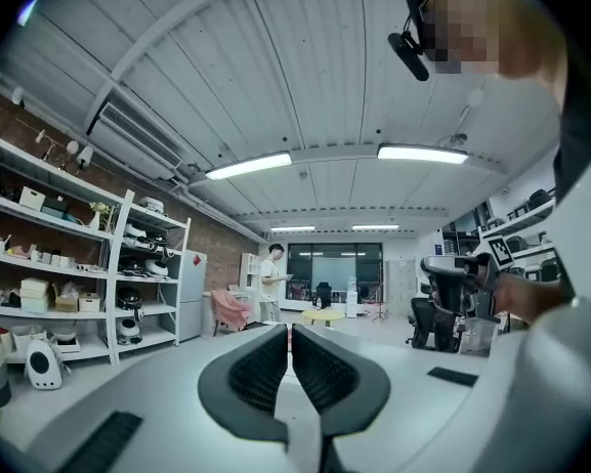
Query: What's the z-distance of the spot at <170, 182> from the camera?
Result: around 2225 mm
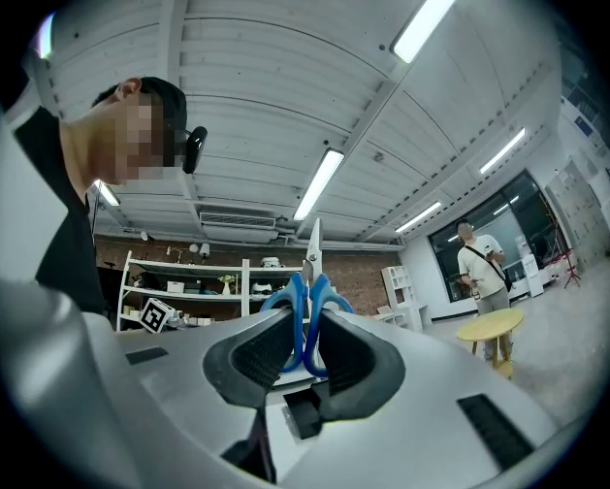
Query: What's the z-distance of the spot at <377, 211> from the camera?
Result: around 3082 mm
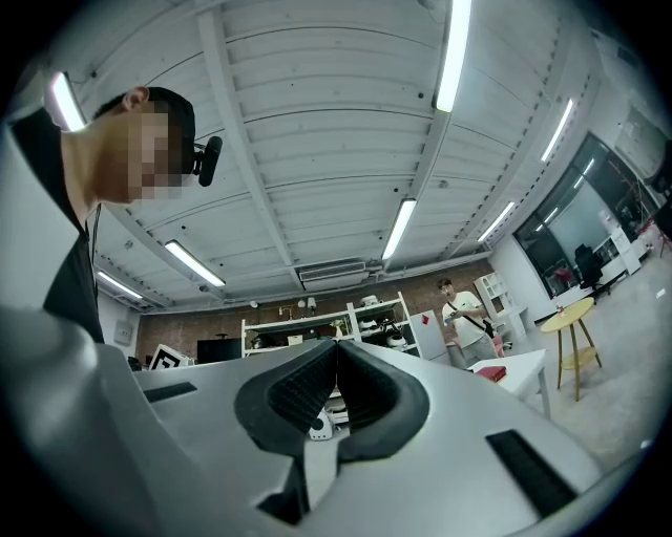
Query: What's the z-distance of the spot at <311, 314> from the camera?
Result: around 3406 mm
